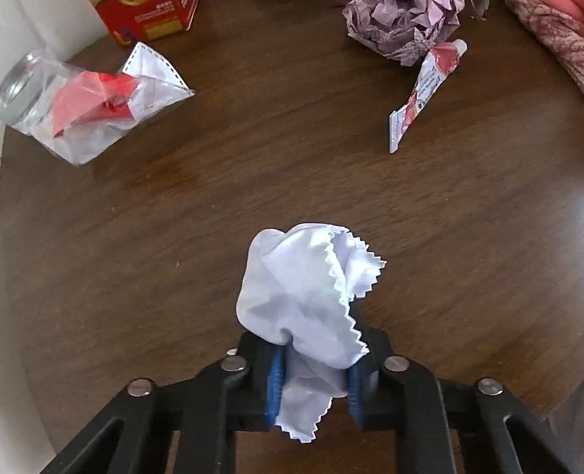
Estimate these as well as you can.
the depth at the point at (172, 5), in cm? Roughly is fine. About 16 cm from the camera.
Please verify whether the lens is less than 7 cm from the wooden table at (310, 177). No
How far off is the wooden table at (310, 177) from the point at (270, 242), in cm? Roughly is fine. It comes to 6 cm.
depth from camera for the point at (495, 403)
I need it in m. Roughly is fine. I'd say 0.06 m.
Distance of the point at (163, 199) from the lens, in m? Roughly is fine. Its depth is about 0.15 m.
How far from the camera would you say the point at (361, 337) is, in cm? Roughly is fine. The camera is 9 cm from the point at (361, 337).
